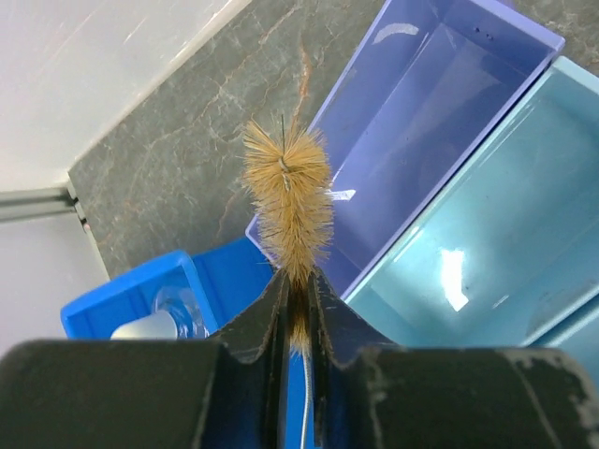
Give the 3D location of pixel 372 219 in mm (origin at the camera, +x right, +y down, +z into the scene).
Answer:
(49, -5, 262)

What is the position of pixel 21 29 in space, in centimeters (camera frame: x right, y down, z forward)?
(-18.5, -12.8, 23.7)

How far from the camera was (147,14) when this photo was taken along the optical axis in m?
0.267

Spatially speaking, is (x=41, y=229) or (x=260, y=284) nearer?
(x=260, y=284)

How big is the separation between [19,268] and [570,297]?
534mm

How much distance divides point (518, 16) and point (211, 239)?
286mm

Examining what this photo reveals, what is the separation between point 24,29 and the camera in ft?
0.781

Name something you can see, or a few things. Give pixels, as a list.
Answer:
- test-tube brush [288,196]

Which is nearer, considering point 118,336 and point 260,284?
point 118,336

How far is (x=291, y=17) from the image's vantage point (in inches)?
10.51

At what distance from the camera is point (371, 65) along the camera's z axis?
0.631 feet

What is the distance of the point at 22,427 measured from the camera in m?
0.030

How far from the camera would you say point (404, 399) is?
0.034m

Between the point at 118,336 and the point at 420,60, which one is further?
the point at 118,336

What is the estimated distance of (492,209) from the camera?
0.724 ft

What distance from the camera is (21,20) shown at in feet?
0.758

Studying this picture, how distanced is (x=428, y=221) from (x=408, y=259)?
0.030 meters

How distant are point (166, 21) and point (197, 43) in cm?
3.5
